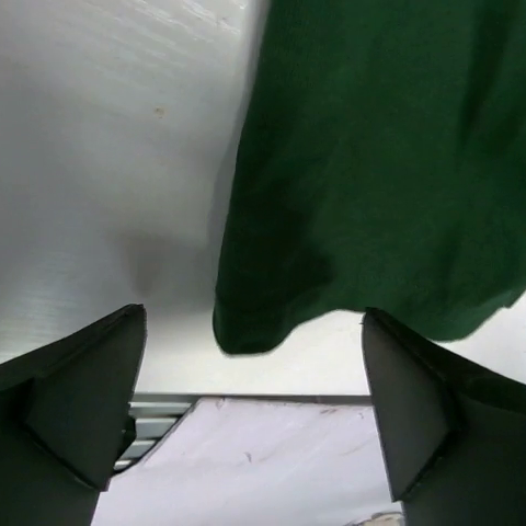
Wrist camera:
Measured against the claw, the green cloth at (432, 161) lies right.
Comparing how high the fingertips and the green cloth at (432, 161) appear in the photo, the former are lower.
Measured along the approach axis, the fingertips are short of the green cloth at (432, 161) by 3.2 cm.
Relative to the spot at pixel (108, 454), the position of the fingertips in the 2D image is higher.
